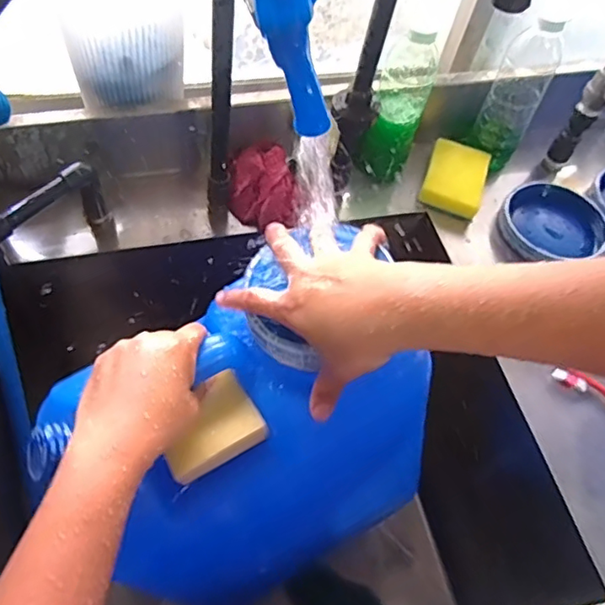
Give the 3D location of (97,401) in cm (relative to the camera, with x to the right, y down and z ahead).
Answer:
(-13.9, 6.7, 37.1)

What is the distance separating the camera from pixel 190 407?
0.39 metres

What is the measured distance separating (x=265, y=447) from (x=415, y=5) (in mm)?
614

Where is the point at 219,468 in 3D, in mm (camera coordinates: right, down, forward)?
(-63, 122, 421)

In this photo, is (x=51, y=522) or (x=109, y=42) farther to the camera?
(x=109, y=42)

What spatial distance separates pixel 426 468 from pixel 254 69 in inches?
24.51

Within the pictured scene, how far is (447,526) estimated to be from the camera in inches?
32.43

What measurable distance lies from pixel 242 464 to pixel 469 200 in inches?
17.31

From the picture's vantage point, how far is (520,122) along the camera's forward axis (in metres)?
0.69

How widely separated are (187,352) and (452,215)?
43.8 cm

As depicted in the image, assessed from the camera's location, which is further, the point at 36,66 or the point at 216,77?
the point at 36,66

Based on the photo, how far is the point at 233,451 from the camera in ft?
1.38

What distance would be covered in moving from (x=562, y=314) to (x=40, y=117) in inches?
21.94

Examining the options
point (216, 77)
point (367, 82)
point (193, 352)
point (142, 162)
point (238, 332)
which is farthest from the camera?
point (142, 162)

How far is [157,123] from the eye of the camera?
2.068ft

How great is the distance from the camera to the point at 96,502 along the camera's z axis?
324 millimetres

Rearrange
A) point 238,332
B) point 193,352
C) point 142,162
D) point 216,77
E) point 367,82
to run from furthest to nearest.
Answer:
point 142,162 > point 367,82 > point 216,77 > point 238,332 > point 193,352

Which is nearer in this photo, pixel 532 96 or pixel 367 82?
pixel 367 82

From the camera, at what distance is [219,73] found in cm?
50.1

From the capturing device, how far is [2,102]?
0.48m

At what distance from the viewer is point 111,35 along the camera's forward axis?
0.53m

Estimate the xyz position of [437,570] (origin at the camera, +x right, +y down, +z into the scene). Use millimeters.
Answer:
(181, 362, 831)

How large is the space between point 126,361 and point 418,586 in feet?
2.04
